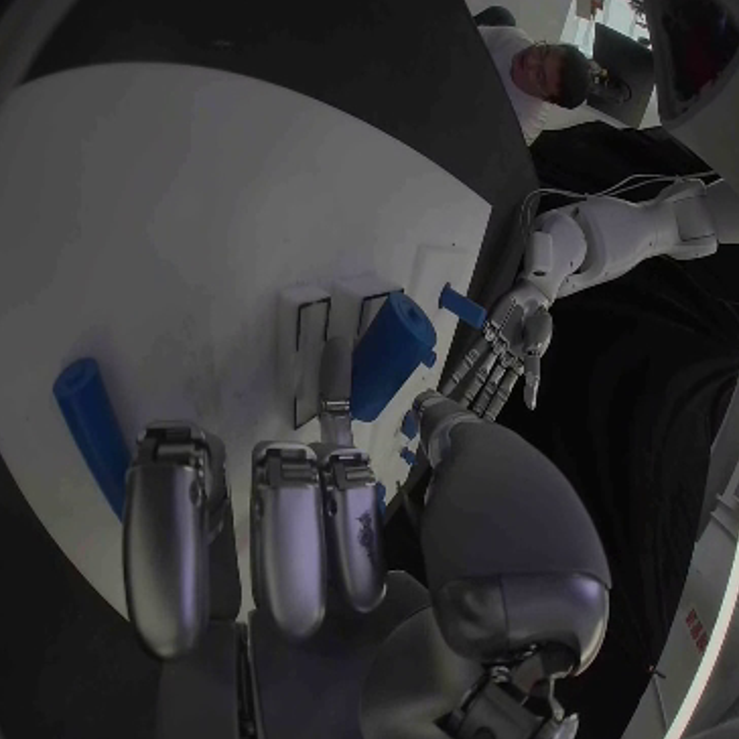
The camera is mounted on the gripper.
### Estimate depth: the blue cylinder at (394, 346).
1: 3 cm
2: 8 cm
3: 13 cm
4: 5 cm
3

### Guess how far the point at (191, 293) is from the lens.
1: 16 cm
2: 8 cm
2

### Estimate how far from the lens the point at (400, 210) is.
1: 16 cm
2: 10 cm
1

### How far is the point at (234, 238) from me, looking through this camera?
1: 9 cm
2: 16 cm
1

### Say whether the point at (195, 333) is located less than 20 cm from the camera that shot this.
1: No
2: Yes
2

